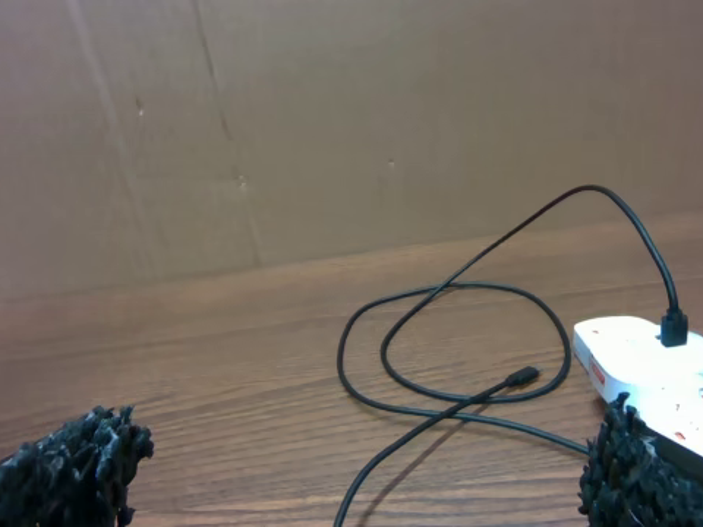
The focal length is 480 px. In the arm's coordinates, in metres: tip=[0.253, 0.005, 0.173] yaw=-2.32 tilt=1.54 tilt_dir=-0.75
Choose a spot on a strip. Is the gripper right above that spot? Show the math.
Strip: at (694, 403)
Where the gripper would land: below the image
Error right in the image ~ 0.176 m
Error up in the image ~ 0.147 m
Image right, in the arm's axes = (cos(yaw), sin(yaw)) = (cos(-2.32), sin(-2.32)) = (-0.681, -0.732)
Image up, in the arm's axes = (-sin(yaw), cos(yaw)) = (0.732, -0.681)
Move = error right * image right + error up * image up = 0.176 * (-0.681, -0.732) + 0.147 * (0.732, -0.681) = (-0.012, -0.229) m
New position = tip + move = (0.253, 0.005) + (-0.012, -0.229) = (0.241, -0.224) m
Length of the move = sqrt((-0.012)**2 + (-0.229)**2) = 0.229 m
Lined up (within 0.02 m)? 0.229 >= 0.02, so no
